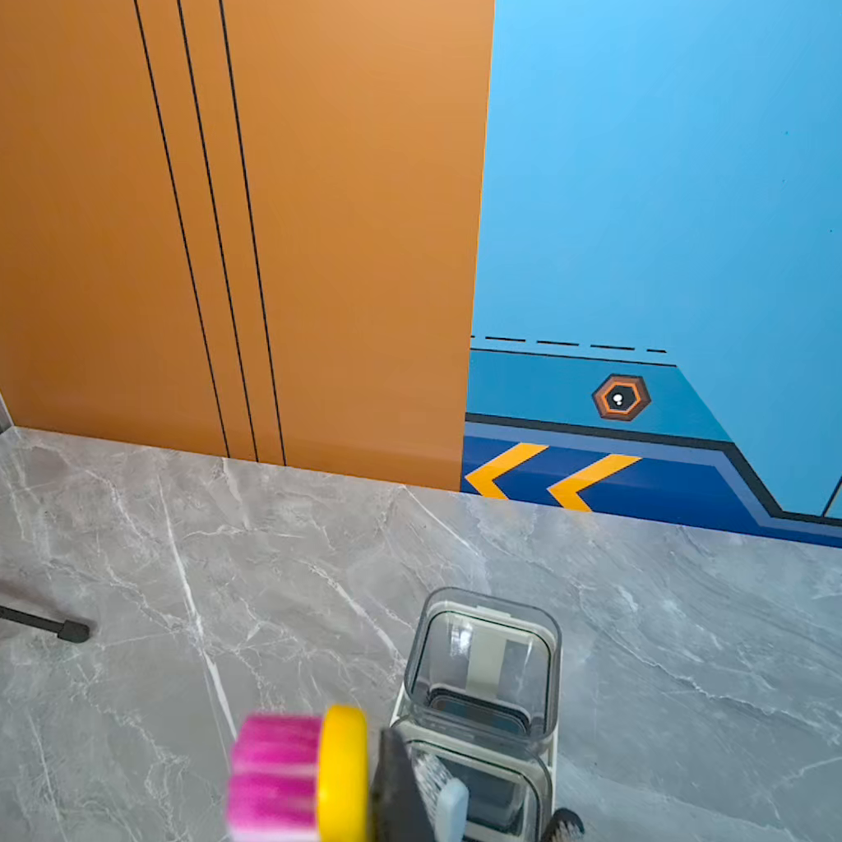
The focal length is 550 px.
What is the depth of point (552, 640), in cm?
30.9
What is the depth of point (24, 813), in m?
0.349
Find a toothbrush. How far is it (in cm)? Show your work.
Location: (299, 825)
Edge pixels: (229, 832), (370, 826)
Size in pixels = sqrt((370 - 229)^2 + (832 - 826)^2) = 141 px
Actual size: about 1.7 cm
Depth = focal length * actual size / size in pixels = 550 * 1.7 / 141 = 6.6 cm
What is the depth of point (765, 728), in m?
0.368
